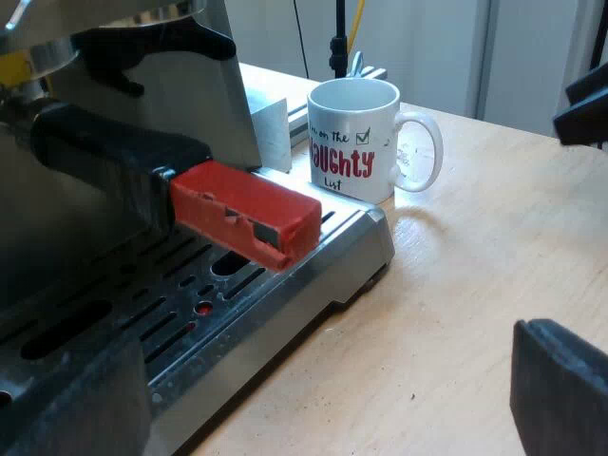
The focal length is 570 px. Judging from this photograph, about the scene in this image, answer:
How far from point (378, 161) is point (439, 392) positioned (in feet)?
0.737

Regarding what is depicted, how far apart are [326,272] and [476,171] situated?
269mm

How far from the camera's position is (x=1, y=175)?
31.8 cm

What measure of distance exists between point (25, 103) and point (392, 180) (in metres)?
0.359

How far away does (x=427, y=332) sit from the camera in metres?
0.392

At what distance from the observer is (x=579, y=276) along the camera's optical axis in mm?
435

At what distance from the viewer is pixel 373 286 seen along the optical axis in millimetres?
434

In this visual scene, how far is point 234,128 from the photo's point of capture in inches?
17.71

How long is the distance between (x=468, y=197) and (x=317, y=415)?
0.934 ft

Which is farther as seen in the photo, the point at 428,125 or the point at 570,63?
the point at 570,63

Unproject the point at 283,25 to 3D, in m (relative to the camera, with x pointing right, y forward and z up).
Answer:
(-0.080, 1.655, 0.621)

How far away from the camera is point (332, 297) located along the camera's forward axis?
0.392 m

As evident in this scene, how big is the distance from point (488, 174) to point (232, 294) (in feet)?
1.076

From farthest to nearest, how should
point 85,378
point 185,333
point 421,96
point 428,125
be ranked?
1. point 421,96
2. point 428,125
3. point 185,333
4. point 85,378

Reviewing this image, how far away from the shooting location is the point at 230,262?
0.381 meters

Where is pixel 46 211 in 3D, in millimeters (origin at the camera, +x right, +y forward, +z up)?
(-159, 349, 19)

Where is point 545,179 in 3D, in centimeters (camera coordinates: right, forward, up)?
(22.5, 55.9, 6.1)

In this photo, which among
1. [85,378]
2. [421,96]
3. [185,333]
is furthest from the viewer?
[421,96]

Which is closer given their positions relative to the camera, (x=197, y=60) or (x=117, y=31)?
(x=117, y=31)

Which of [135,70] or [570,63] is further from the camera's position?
[570,63]

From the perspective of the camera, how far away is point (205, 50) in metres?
0.336

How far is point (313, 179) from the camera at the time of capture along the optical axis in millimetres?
549

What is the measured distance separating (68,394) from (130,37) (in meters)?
0.256
